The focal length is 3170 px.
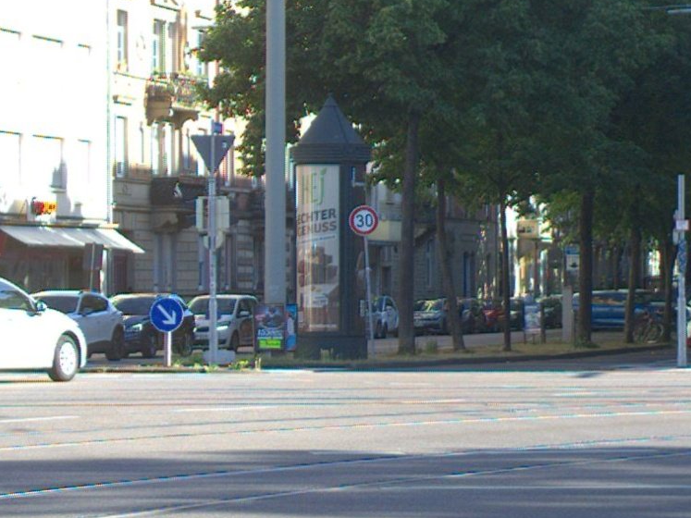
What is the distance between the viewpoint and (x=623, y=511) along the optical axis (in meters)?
18.8

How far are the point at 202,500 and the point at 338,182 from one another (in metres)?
46.4

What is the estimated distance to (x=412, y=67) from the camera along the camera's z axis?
67.7 meters

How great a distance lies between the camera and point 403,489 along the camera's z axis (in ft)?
65.2

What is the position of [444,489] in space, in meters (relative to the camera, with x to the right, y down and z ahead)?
(0.63, 1.46, 20.15)

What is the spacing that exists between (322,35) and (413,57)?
240 cm

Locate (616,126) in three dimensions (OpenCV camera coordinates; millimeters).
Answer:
(6382, -3109, 74919)

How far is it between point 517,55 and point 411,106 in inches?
133

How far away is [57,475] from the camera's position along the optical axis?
21.1 m

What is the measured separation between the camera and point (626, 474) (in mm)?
21587

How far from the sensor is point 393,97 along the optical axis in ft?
231

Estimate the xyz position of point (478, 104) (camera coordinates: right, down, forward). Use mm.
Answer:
(2887, -3319, 68654)

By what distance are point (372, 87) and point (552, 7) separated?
4787 mm

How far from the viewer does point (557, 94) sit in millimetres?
69484

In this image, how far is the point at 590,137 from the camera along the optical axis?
75.6 m

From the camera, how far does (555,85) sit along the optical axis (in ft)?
225
